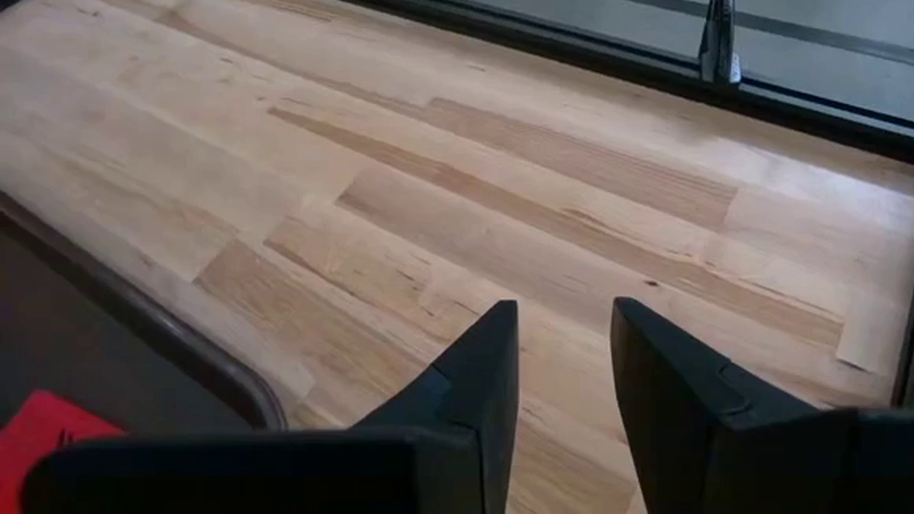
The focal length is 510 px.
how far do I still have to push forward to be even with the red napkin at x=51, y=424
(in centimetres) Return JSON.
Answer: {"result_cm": 11.7}
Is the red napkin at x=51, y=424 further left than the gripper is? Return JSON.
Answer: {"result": true}
